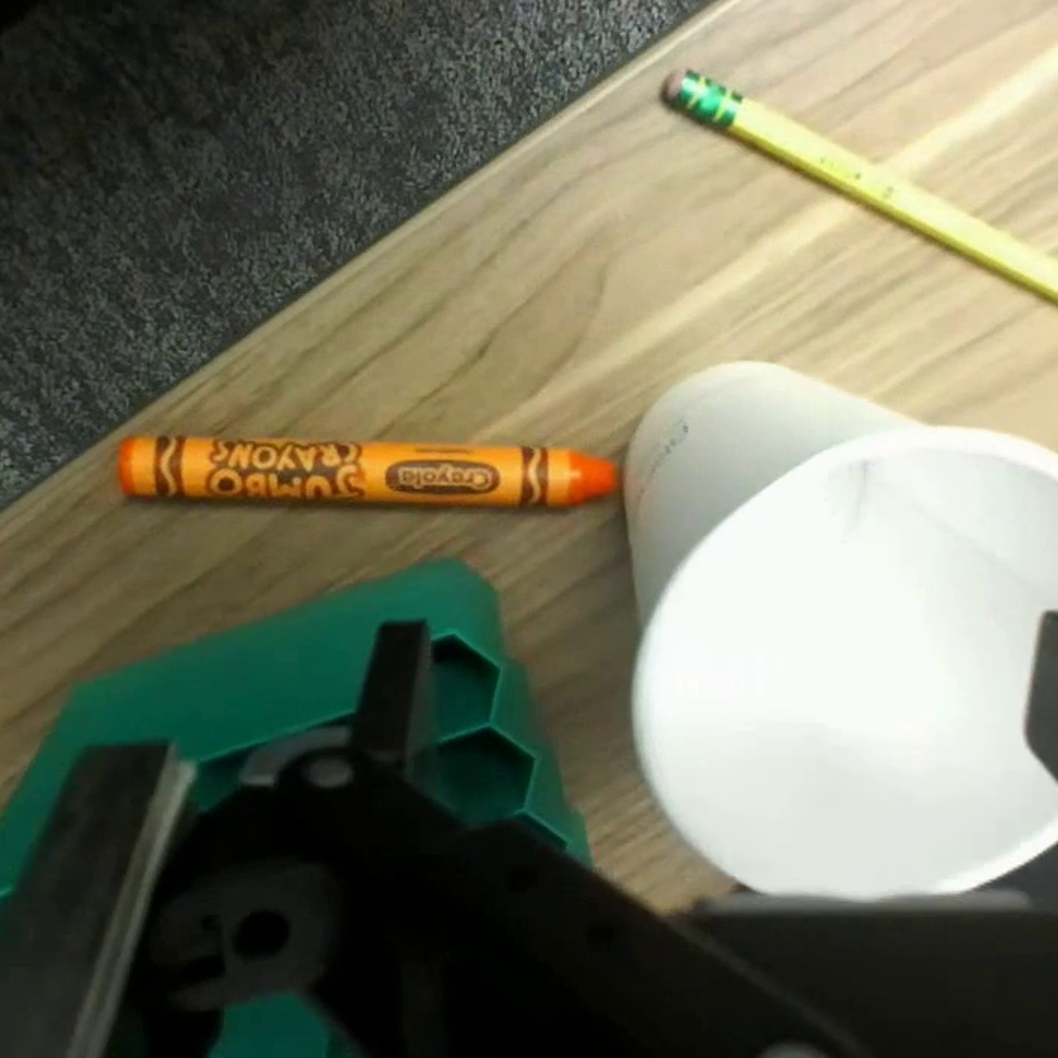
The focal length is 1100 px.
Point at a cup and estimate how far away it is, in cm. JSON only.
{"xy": [727, 453], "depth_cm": 20.7}
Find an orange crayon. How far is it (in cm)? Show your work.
Position in the image: (358, 474)
Edges: (116, 466), (618, 481)
Size in the image = sqrt((618 - 116)^2 + (481 - 466)^2) = 502 px
Real size ≈ 12.1 cm
Distance = focal length * real size / size in the image = 1100 * 12.1 / 502 = 26.5 cm
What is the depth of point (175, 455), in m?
0.265
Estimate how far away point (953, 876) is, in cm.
19.2
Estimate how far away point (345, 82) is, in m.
0.947
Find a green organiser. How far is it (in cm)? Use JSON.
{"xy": [283, 655], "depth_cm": 27.2}
